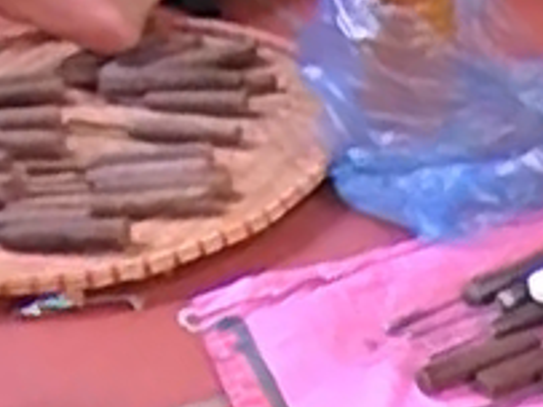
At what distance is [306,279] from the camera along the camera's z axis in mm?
1143

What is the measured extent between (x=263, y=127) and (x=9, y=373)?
39.9 centimetres

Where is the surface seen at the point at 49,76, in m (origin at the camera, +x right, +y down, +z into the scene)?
(-0.207, -0.119, 1.417)

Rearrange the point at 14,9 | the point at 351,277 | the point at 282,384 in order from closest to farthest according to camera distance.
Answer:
the point at 282,384, the point at 351,277, the point at 14,9

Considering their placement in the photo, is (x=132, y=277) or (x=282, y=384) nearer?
(x=282, y=384)

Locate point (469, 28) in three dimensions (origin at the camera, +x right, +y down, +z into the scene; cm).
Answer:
(17.0, -15.1, 127.4)

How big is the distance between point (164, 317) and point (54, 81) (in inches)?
14.64

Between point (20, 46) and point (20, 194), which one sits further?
point (20, 46)

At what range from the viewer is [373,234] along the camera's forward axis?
3.920 ft

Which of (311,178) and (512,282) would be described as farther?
(311,178)

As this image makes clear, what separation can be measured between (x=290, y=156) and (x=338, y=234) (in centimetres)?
11.9

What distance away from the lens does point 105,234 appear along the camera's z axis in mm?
1188

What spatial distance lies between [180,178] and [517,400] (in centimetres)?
37.1

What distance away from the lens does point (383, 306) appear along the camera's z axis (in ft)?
3.61

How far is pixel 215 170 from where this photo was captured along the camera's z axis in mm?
1260

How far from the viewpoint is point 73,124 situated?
1.35 metres

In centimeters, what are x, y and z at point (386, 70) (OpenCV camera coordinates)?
(9.2, -10.6, 119.3)

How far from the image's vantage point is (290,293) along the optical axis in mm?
1131

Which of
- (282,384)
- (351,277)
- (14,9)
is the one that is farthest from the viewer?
(14,9)

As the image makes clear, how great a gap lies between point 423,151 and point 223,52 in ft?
1.01

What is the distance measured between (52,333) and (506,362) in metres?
0.33

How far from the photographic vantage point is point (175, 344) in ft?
3.58

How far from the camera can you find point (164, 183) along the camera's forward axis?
1.24 m
